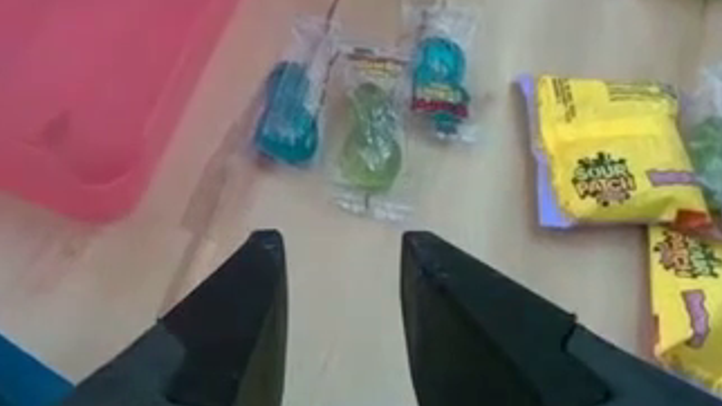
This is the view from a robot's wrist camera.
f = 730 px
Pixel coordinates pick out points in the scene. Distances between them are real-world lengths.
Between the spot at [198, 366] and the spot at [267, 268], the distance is one inch.
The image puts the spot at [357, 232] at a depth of eleven inches.
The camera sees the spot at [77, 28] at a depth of twelve inches.
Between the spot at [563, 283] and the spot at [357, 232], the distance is three inches.
